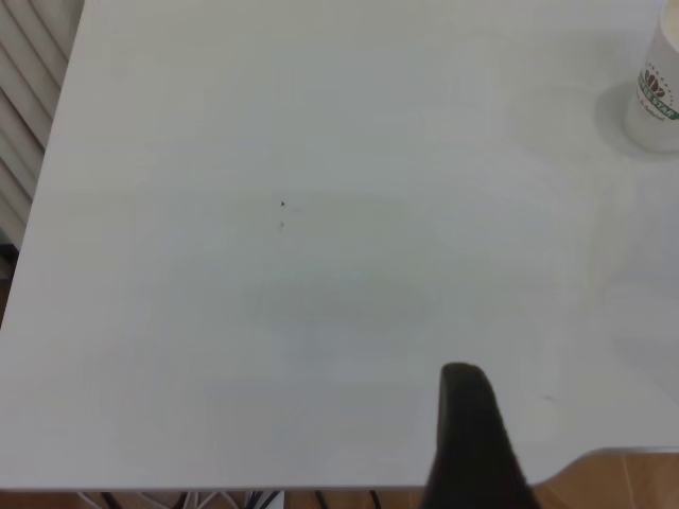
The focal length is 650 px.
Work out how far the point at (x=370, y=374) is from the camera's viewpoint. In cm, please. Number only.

49.3

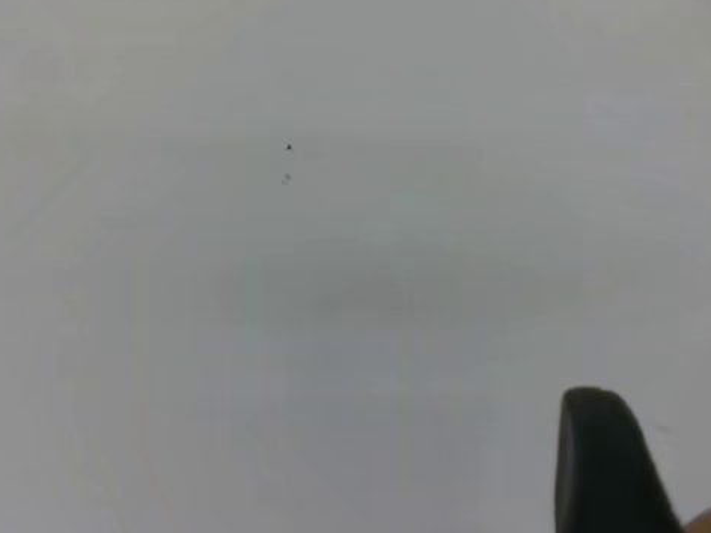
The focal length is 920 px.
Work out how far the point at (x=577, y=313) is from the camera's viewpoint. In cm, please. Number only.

50.5

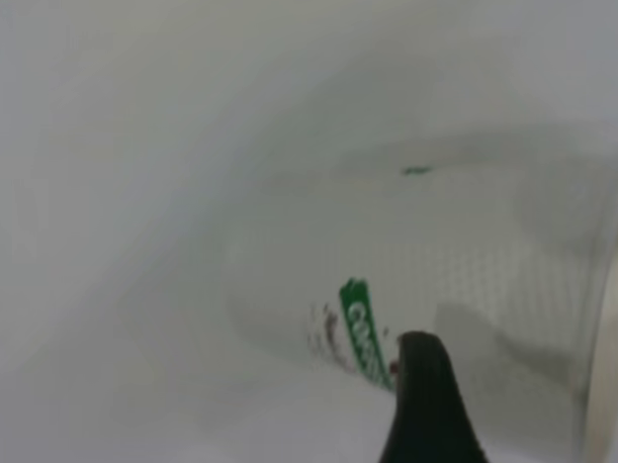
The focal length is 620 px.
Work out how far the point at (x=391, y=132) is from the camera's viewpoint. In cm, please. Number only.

25.5

